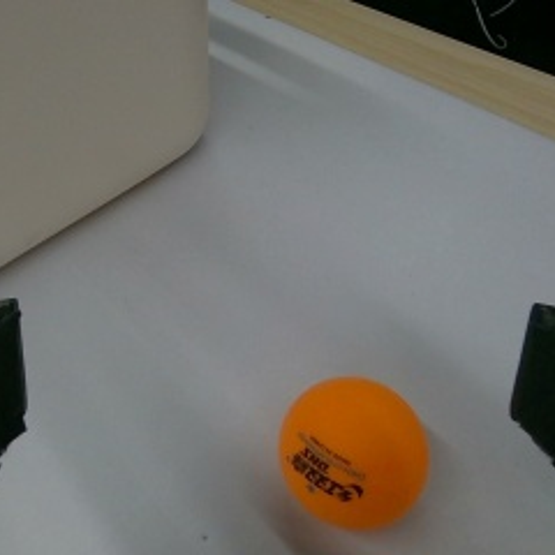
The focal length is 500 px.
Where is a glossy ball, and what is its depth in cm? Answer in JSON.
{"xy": [352, 452], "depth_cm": 12.2}
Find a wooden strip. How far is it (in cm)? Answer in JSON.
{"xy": [512, 98], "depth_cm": 29.8}
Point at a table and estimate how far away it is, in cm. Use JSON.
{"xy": [373, 232], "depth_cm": 21.6}
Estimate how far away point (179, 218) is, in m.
0.226
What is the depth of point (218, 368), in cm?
17.9
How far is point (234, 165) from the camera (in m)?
0.246
